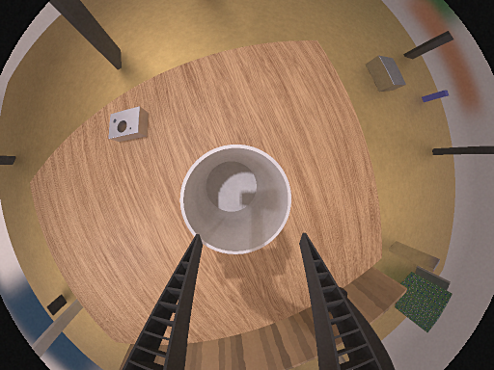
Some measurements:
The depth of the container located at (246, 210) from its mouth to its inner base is 17.6 cm.
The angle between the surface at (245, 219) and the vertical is 0°.
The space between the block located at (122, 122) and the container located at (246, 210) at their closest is 15.9 cm.
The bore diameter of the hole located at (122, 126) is 2.6 cm.
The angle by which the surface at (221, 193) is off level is 0°.
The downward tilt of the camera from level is 82°.
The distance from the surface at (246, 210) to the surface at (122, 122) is 31.4 cm.
